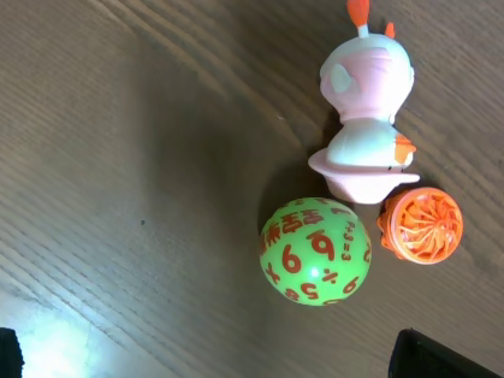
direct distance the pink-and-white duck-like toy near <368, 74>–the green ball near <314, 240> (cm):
10.8
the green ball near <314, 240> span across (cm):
6.1
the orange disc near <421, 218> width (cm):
5.4
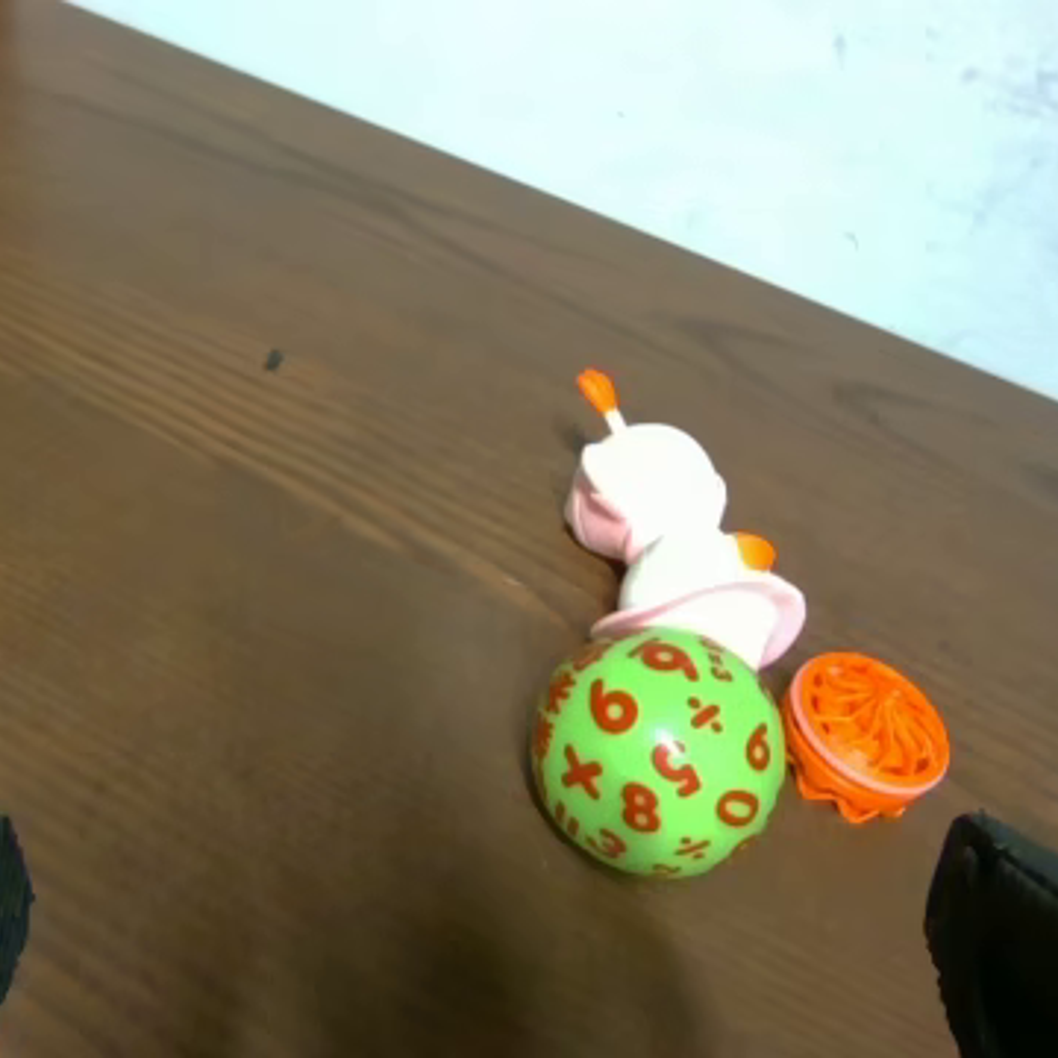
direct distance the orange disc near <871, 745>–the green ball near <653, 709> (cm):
10.3
